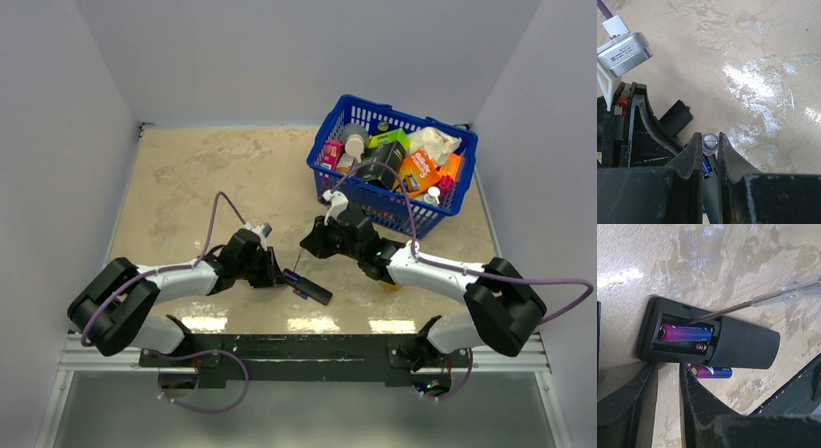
The surface at (787, 333) lies at a distance from the battery located at (686, 334) of about 16.7 cm.
The camera sees the surface at (642, 287) at a depth of 12.3 cm.
From the lens, the remote located at (748, 344) is about 19.9 cm away.
